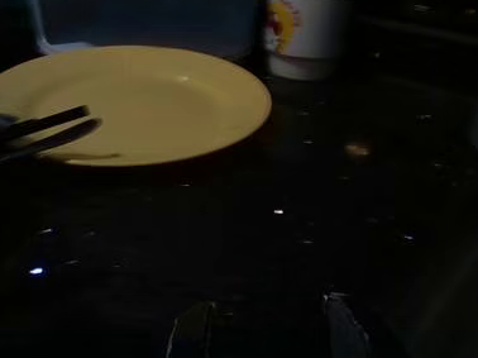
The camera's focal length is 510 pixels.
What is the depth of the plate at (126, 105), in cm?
37.9
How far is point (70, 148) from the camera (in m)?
0.33
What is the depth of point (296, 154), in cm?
36.0
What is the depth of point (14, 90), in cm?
39.2
